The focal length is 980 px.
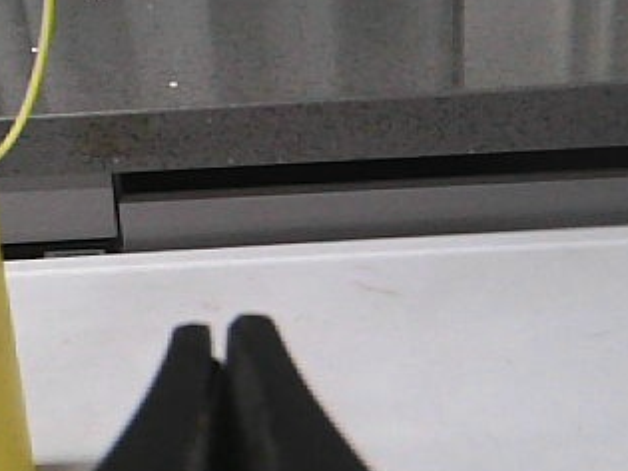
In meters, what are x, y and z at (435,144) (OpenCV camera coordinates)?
(0.072, -0.054, 0.591)

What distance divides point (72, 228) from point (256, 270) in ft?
0.411

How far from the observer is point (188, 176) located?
628 millimetres

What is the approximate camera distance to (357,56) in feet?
2.158

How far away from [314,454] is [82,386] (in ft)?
1.386

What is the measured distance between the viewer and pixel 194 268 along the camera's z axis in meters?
0.595

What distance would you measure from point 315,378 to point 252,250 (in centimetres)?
14.2

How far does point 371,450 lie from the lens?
0.443 meters

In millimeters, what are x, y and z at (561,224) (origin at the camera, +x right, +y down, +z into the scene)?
(154, -8, 639)

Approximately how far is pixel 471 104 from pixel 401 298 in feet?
0.400

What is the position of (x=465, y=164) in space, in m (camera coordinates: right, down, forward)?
(0.095, -0.045, 0.630)

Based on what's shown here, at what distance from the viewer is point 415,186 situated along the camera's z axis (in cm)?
62.2

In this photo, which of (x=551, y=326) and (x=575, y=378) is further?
(x=551, y=326)

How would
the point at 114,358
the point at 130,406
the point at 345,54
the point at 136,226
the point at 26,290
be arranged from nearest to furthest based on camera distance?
1. the point at 130,406
2. the point at 114,358
3. the point at 26,290
4. the point at 136,226
5. the point at 345,54

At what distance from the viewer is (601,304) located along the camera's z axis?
0.548 meters

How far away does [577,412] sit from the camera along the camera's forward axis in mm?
464

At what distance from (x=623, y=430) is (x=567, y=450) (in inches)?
1.17

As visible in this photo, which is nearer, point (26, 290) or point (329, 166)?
point (26, 290)

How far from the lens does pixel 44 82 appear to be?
0.633 meters

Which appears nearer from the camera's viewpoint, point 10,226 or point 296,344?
point 296,344

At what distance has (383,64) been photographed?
2.102 ft

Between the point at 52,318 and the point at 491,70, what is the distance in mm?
304

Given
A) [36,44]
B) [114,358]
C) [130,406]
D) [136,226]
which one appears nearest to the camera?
[130,406]
